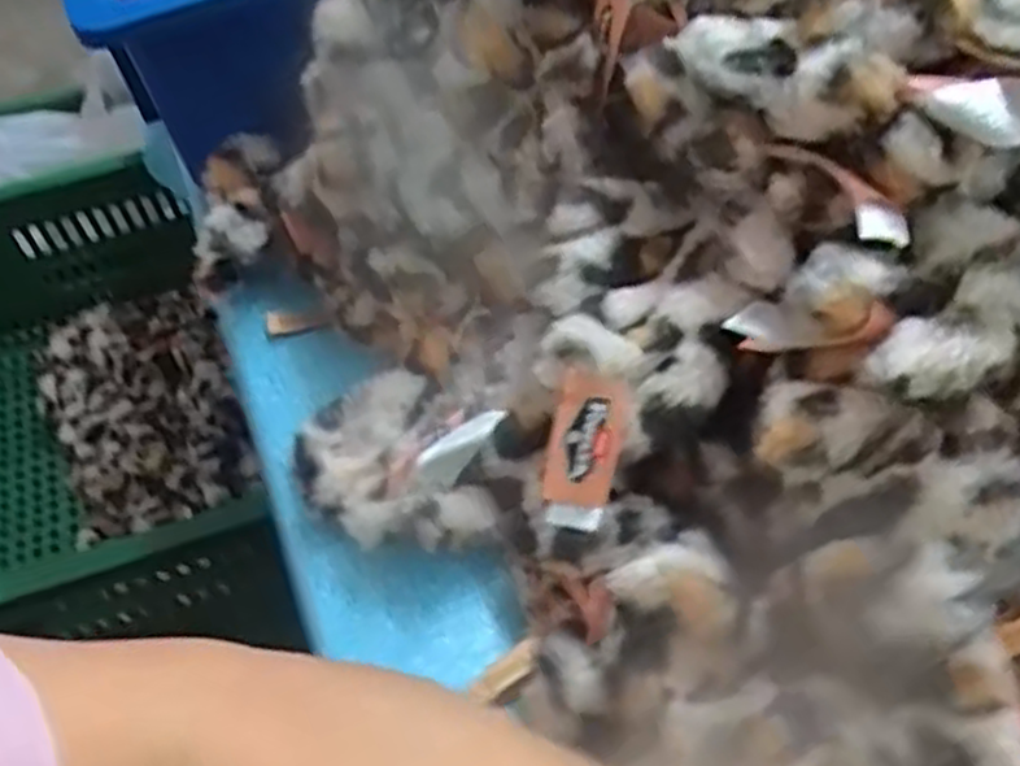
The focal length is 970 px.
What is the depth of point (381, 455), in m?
0.346
